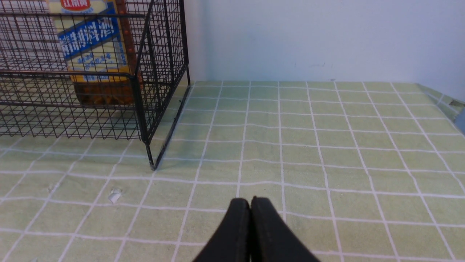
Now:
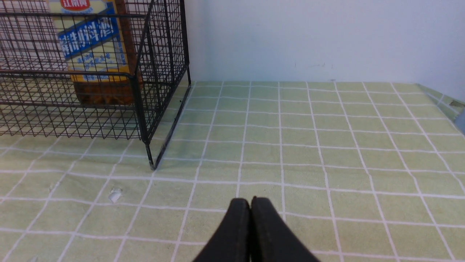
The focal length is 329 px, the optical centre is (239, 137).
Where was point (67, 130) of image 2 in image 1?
[66, 130]
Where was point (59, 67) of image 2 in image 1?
[58, 67]
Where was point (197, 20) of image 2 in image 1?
[197, 20]
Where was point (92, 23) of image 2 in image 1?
[92, 23]
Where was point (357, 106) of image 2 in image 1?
[357, 106]
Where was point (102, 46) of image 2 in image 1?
[102, 46]
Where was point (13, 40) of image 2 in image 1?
[11, 40]
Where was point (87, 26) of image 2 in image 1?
[87, 26]
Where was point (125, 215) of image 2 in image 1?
[125, 215]
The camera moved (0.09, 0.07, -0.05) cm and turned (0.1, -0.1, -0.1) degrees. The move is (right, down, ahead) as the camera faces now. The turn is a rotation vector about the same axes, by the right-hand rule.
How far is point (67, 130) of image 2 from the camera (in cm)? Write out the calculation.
Same point in image 1: (66, 130)
Lens distortion: small
Without the rotation = (66, 130) rotated by (-0.1, 0.1, 0.1) degrees = (67, 130)
Shift in x = 67 - 67 = 0 px, too small to triangulate
Depth: about 44.4 cm
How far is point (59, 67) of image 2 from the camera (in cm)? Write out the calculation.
Same point in image 1: (58, 67)
Lens distortion: small
Without the rotation = (58, 67) rotated by (-0.1, 0.1, 0.1) degrees = (59, 67)
Shift in x = 59 - 59 = 0 px, too small to triangulate
Depth: about 58.4 cm
